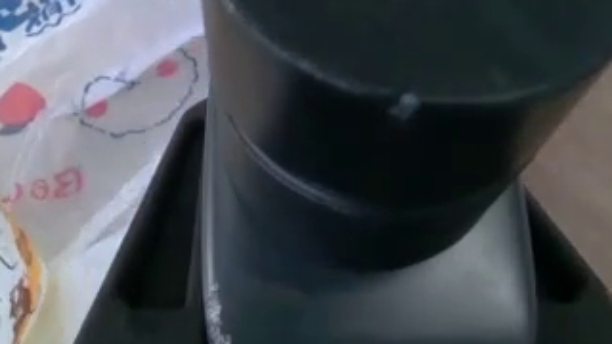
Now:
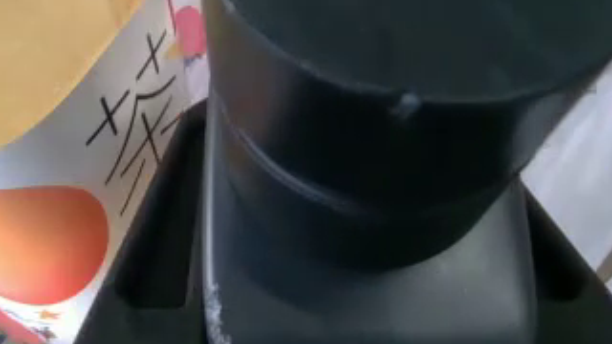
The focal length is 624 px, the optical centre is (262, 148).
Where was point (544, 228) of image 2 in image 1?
on the gripper
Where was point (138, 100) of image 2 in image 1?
out of view
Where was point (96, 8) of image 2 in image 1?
out of view
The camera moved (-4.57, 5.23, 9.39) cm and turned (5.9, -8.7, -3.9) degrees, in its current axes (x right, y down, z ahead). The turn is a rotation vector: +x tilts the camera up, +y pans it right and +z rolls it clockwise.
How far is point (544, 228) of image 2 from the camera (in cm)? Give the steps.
In image 1: it moves with the camera, so can't triangulate
Depth ≈ 9.3 cm
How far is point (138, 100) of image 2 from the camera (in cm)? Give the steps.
In image 1: out of view, so can't triangulate
Depth ≈ 10.8 cm
